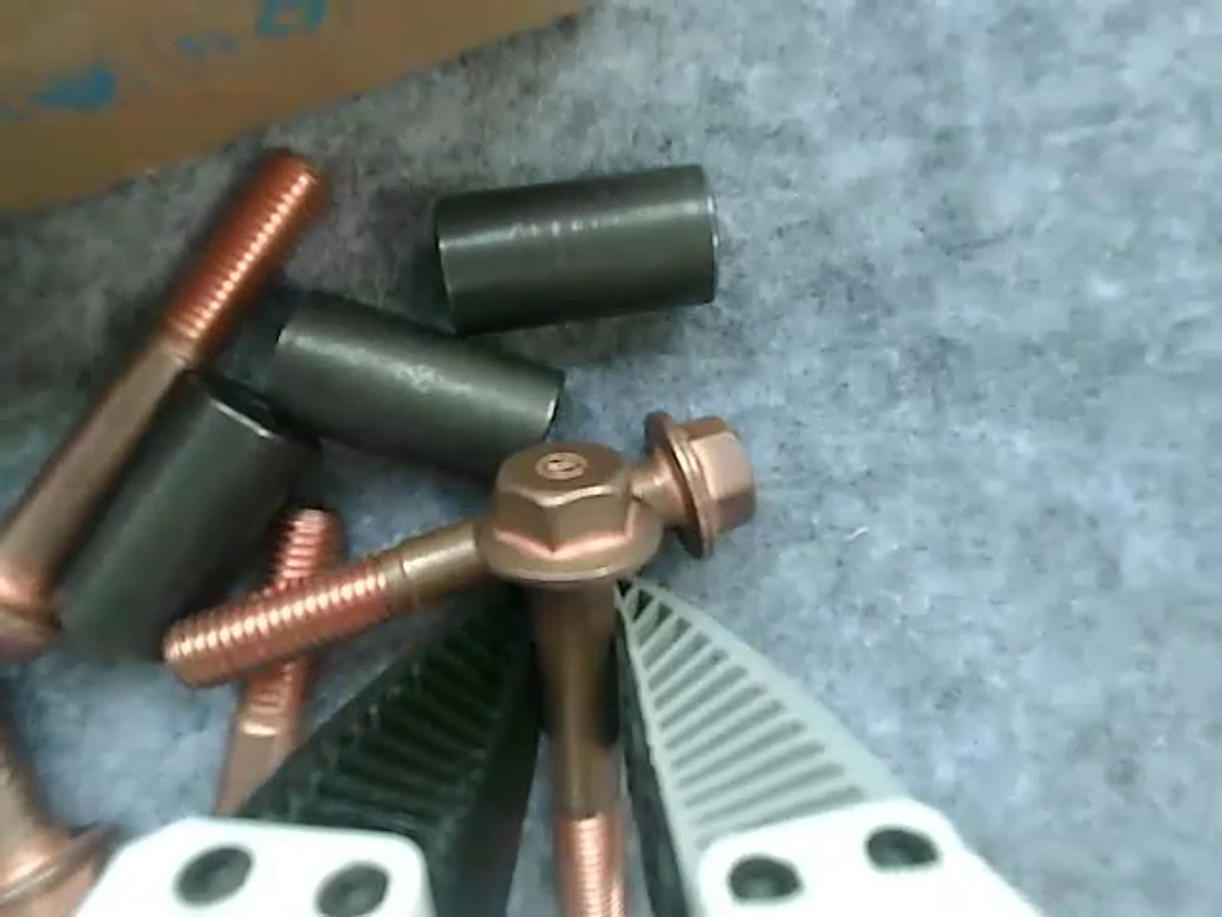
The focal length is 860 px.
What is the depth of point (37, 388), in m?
0.116
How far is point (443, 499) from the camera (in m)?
0.121
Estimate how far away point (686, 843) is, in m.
0.079
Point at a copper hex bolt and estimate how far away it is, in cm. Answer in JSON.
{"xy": [575, 520], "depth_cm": 9.4}
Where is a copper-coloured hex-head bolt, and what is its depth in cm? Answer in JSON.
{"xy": [249, 635], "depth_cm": 10.6}
